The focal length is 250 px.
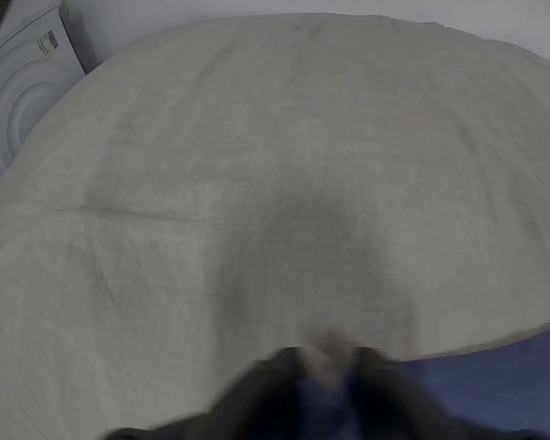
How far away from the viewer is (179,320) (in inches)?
4.97

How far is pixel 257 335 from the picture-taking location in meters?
0.116

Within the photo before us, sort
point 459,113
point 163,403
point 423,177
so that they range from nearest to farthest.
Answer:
1. point 163,403
2. point 423,177
3. point 459,113

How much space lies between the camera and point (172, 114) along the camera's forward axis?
0.239 metres

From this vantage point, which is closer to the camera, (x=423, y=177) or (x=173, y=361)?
(x=173, y=361)

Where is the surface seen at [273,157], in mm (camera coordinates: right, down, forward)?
(-2, -45, 177)

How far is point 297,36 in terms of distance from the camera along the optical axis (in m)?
0.352

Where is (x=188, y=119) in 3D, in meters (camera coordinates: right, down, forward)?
(-0.088, -0.098, 0.227)

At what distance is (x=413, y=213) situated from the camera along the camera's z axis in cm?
13.6

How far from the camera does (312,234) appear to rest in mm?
140

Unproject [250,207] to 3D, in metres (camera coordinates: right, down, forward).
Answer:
(-0.016, -0.008, 0.156)

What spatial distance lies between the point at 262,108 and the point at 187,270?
0.155 metres

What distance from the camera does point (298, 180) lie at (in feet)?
0.533

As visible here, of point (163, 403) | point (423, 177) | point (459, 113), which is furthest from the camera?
point (459, 113)

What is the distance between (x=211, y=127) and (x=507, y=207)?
0.248 metres

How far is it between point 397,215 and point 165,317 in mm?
149

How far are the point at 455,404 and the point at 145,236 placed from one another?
21.3 cm

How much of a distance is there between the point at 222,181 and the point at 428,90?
0.769ft

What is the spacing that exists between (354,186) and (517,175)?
0.496 feet

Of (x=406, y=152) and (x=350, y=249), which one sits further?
(x=406, y=152)

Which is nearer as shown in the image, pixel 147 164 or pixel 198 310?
pixel 198 310

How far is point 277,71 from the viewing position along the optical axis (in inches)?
10.39

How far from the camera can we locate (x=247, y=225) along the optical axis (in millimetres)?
150
